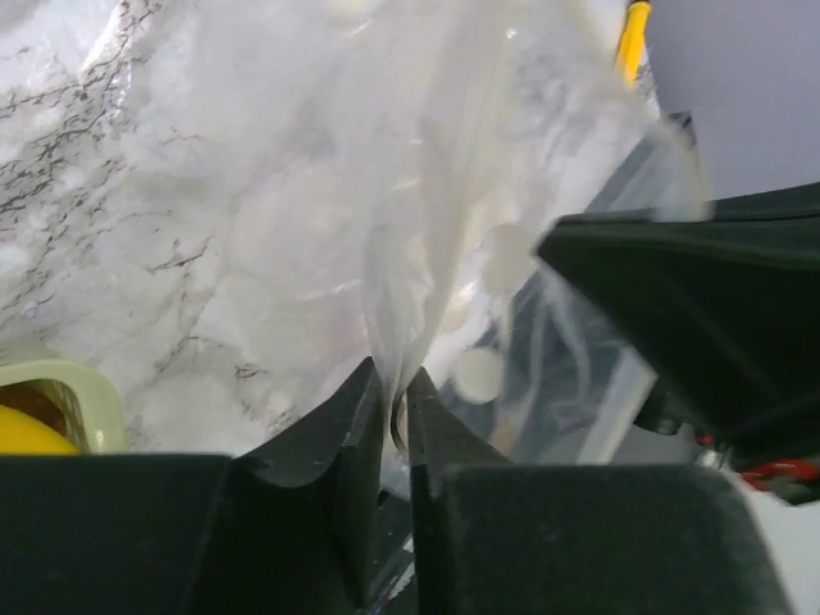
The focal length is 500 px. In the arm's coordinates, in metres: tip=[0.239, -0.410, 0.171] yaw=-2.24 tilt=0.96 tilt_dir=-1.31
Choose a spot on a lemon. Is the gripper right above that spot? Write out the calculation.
Lemon: at (23, 436)
Spot straight below the gripper: (214, 316)
Offset right in the image ≈ -0.086 m
Offset up in the image ≈ -0.016 m
Image right, in the arm's axes = (cos(yaw), sin(yaw)) = (cos(-2.24), sin(-2.24)) = (-0.620, -0.784)
Image up, in the arm's axes = (-sin(yaw), cos(yaw)) = (0.784, -0.620)
Move = offset right * image right + offset up * image up = -0.086 * (-0.620, -0.784) + (-0.016) * (0.784, -0.620) = (0.041, 0.077) m
Target = tip + move = (0.239, -0.410) + (0.041, 0.077) = (0.280, -0.333) m
Length of the move = sqrt(0.041^2 + 0.077^2) = 0.087 m
Lined up (within 0.02 m)? 0.087 >= 0.02, so no
